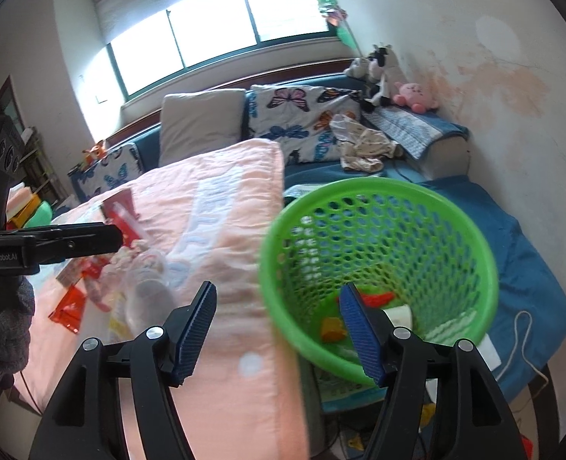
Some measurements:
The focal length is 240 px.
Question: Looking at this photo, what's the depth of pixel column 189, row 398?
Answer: 15.8 centimeters

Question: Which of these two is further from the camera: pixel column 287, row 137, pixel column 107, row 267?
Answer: Pixel column 287, row 137

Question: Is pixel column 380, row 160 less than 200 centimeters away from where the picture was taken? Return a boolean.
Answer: True

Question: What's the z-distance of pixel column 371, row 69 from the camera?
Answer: 95.7 centimeters

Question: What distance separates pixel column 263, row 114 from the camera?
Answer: 111.1 centimeters

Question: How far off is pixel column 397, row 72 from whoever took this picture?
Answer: 88.4 centimeters

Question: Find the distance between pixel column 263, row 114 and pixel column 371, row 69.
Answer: 62.9 centimeters

